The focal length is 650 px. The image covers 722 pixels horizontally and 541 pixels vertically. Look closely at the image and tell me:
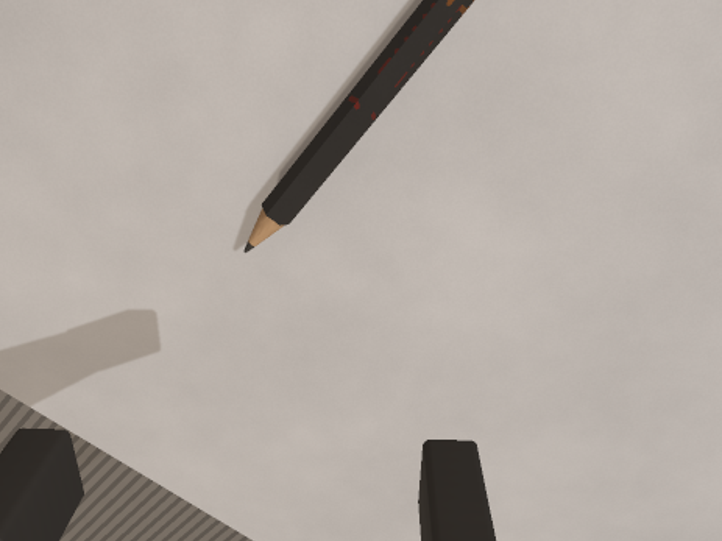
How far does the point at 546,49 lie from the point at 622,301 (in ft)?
0.30

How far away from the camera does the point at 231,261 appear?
0.728ft

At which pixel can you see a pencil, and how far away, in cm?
(384, 78), 18.2 cm

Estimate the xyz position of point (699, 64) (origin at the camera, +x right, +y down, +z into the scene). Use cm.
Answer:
(9.6, -5.8, 18.6)

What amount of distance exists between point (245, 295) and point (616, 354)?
0.13m

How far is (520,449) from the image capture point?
0.843 feet

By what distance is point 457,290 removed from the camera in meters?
0.22

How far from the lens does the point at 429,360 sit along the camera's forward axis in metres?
0.24

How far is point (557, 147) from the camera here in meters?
0.20

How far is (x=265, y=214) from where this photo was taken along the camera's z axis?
0.20 metres

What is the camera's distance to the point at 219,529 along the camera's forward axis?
5.401ft

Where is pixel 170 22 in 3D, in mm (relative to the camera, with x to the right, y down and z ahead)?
(-54, -70, 187)

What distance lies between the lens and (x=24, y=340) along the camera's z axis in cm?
24.1
